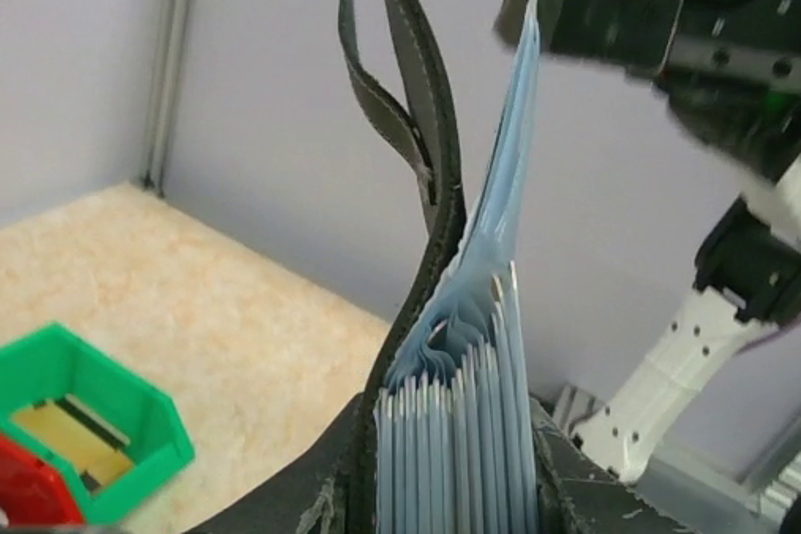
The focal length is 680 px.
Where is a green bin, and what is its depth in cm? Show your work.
Pixel: (48, 368)
Endpoints: (4, 347), (159, 486)
Apparent size = √((159 - 4)² + (486 - 347)²) = 208 px
True size ≈ 18.5 cm
Depth = focal length · true size / apparent size = 680 · 18.5 / 208 = 60.5 cm
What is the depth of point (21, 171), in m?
0.85
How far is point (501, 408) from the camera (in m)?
0.10
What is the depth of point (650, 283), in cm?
89.8
